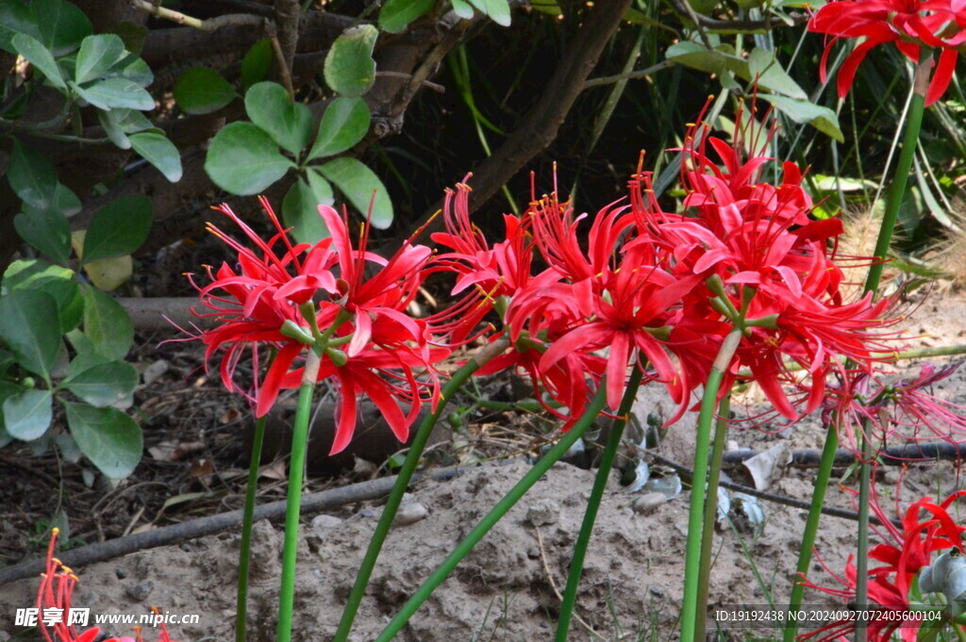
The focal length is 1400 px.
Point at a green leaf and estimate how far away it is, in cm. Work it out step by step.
Location: (244, 159)
Edges: (208, 152), (292, 166)
Apparent span = sqrt((292 - 208)^2 + (166 - 152)^2) = 85 px
Actual span ≈ 6.1 cm
Distance from the camera = focal length * actual span / apparent span = 1400 * 6.1 / 85 = 100.5 cm
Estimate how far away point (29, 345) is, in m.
1.108
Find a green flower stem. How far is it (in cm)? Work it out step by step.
Location: (900, 172)
Edges: (872, 290), (929, 49)
Apparent span = sqrt((929 - 872)^2 + (290 - 49)^2) = 248 px
Actual span ≈ 15.2 cm
Distance from the camera = focal length * actual span / apparent span = 1400 * 15.2 / 248 = 85.8 cm
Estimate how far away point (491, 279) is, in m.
0.892
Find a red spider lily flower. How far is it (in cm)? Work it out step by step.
Location: (334, 315)
Edges: (218, 271), (435, 374)
Apparent span = sqrt((435 - 218)^2 + (374 - 271)^2) = 240 px
Actual span ≈ 14.8 cm
Distance from the camera = focal length * actual span / apparent span = 1400 * 14.8 / 240 = 86.3 cm
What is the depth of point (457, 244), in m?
0.959
